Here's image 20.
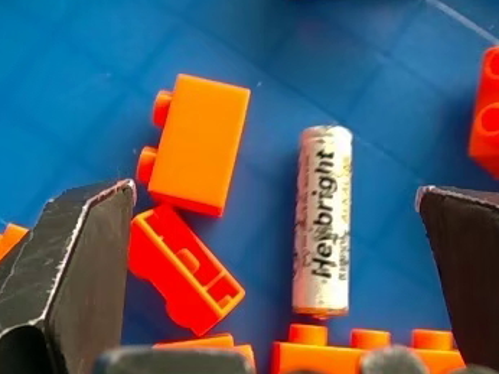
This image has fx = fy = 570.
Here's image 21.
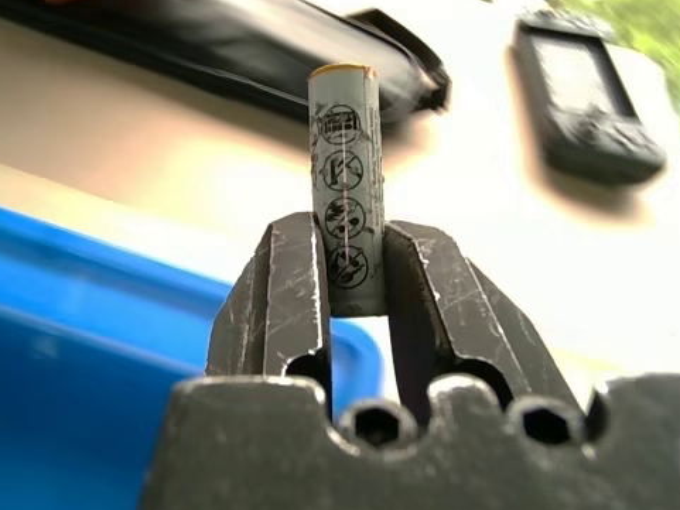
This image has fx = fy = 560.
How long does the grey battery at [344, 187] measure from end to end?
approximately 1.8 inches
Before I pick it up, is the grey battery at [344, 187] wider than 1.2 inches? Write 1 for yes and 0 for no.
0
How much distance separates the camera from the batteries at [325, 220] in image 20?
approximately 6.0 inches
